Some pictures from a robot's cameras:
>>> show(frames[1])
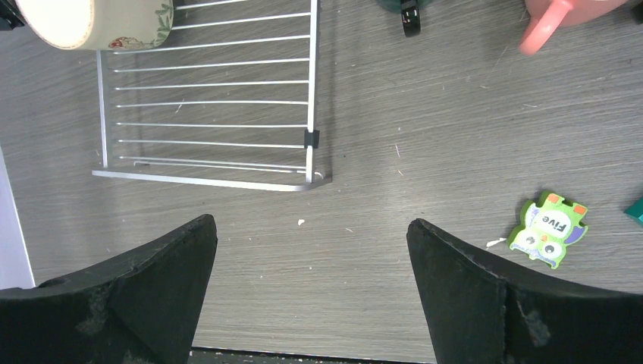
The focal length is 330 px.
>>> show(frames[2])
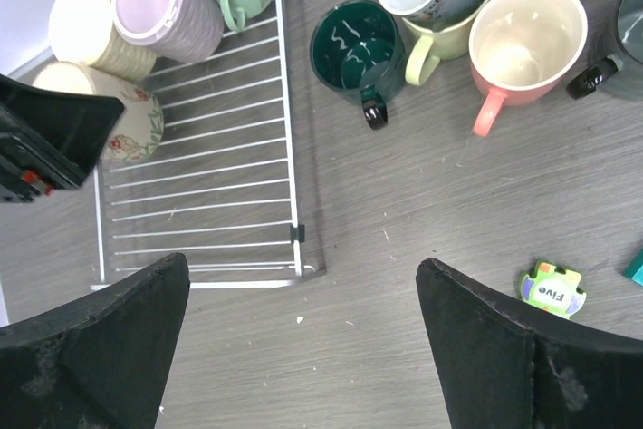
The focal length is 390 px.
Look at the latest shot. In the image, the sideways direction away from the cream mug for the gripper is left.
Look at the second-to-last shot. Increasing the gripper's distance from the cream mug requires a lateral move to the right.
